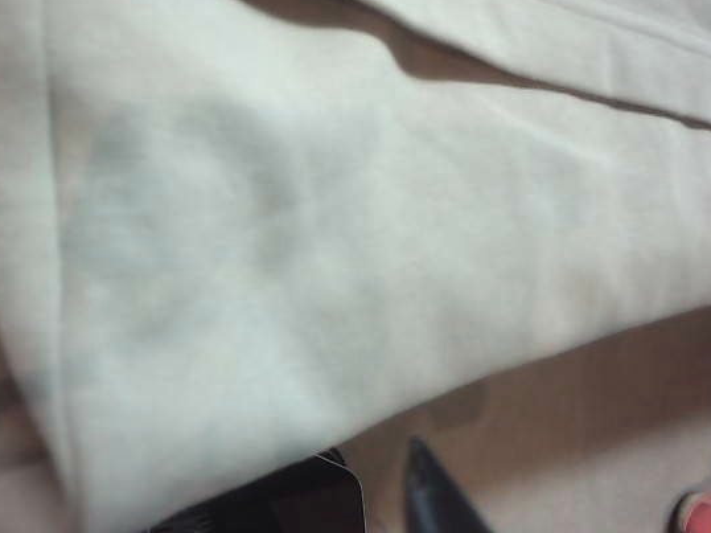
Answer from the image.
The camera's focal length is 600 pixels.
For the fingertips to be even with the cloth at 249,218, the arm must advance 1.0 in.
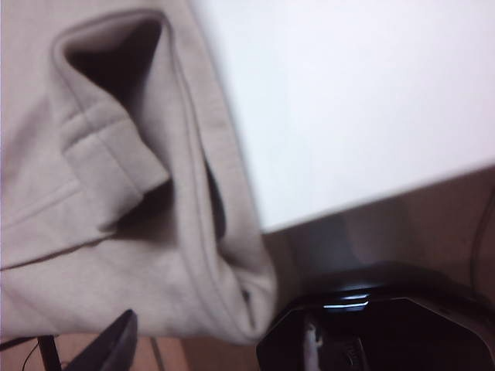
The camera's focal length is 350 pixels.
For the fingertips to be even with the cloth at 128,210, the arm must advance 0.4 in.
